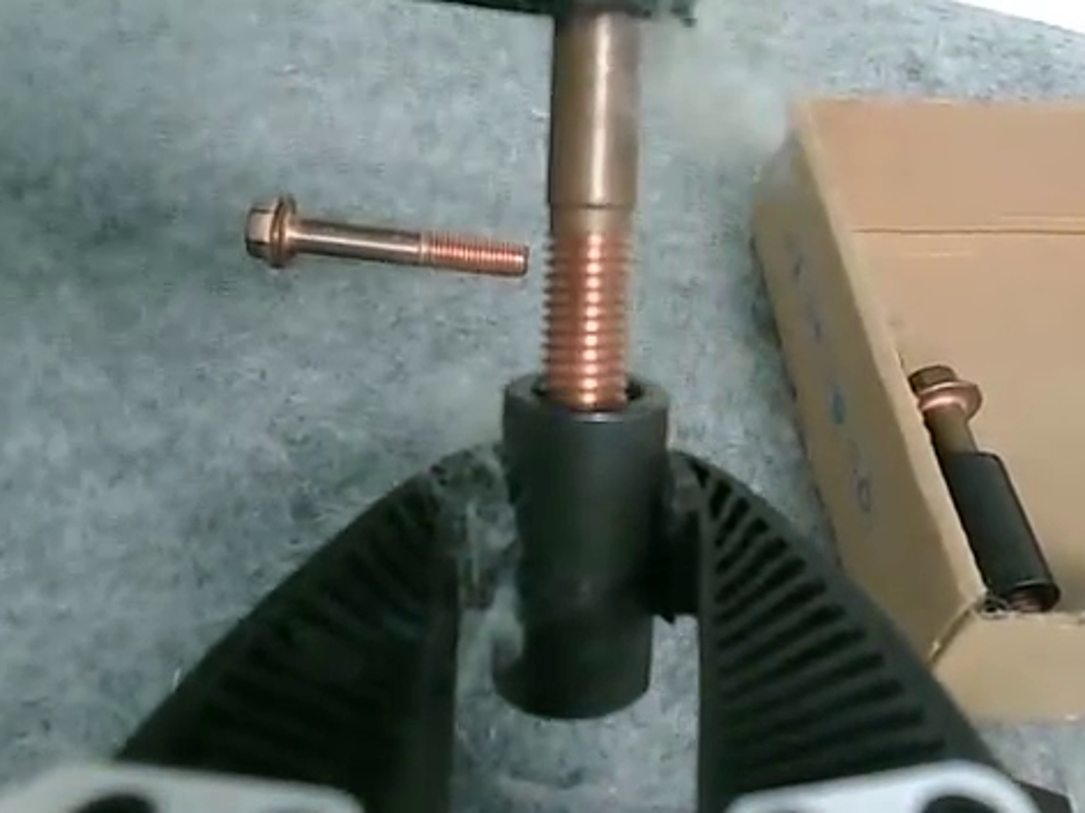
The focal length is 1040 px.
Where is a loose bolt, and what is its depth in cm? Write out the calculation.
Pixel: (385, 242)
Edge pixels: (245, 229), (512, 242)
Size in pixels = √((512 − 245)² + (242 − 229)²) = 267 px
Physical size ≈ 7.1 cm
Distance = focal length × physical size ÷ size in pixels = 1040 × 7.1 ÷ 267 = 27.7 cm
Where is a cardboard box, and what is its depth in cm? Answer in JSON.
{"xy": [846, 381], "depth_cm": 23.2}
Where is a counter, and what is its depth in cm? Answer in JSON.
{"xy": [148, 484], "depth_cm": 23.1}
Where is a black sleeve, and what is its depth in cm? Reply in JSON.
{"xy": [586, 427], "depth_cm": 10.7}
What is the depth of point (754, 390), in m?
0.27
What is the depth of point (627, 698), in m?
0.12
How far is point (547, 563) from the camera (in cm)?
11.0
